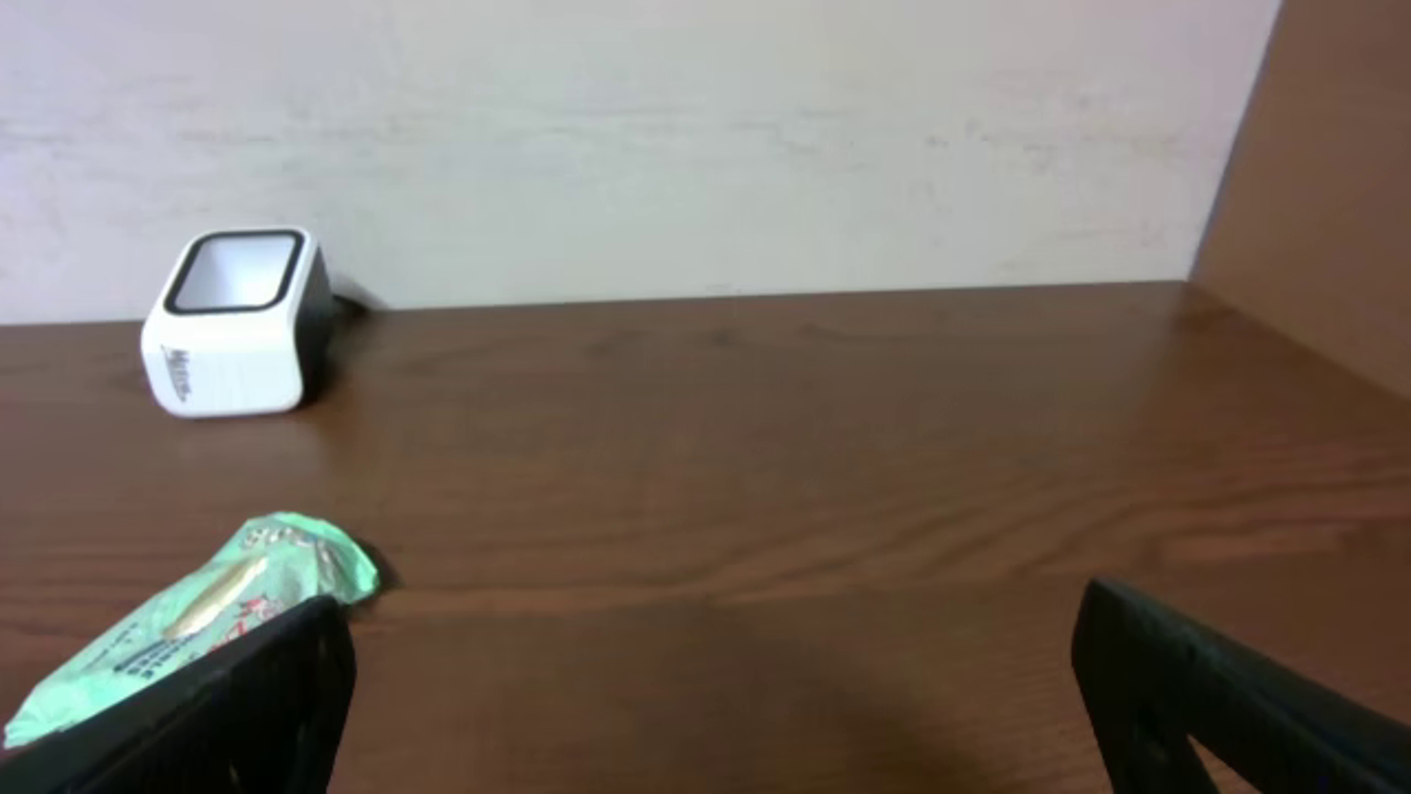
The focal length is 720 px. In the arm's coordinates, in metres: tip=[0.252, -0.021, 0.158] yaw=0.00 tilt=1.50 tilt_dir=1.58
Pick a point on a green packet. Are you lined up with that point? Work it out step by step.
Green packet: pixel (292, 561)
Going straight down, the gripper lands: below the picture
Error right in the picture ≈ -0.171 m
Error up in the picture ≈ 0.157 m
Picture right, in the arm's axes = (cos(yaw), sin(yaw)) = (cos(0.00), sin(0.00)) = (1.000, 0.000)
Picture up, in the arm's axes = (-sin(yaw), cos(yaw)) = (0.000, 1.000)
Move = error right * picture right + error up * picture up = -0.171 * (1.000, 0.000) + 0.157 * (0.000, 1.000) = (-0.171, 0.157) m
Goal = tip + move = (0.252, -0.021) + (-0.171, 0.157) = (0.081, 0.136) m
Distance to move = sqrt((-0.171)^2 + 0.157^2) = 0.232 m
Lined up (within 0.02 m)? 0.232 >= 0.02, so no
